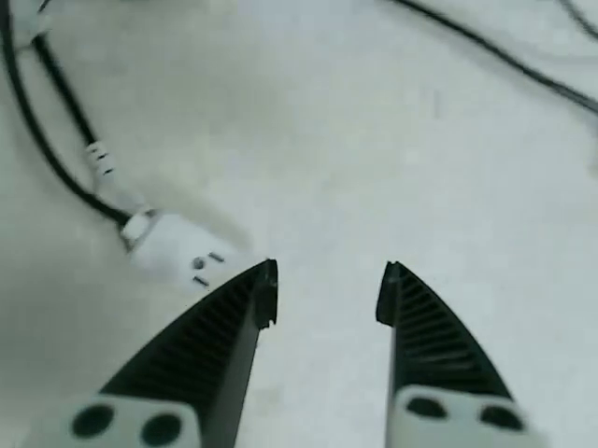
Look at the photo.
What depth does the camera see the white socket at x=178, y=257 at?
0.194 meters

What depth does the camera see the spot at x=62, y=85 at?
0.183 meters

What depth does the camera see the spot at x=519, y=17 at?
0.194 meters

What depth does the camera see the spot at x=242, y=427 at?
0.213 meters

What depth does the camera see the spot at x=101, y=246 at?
0.194 meters

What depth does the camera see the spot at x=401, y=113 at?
0.194 meters

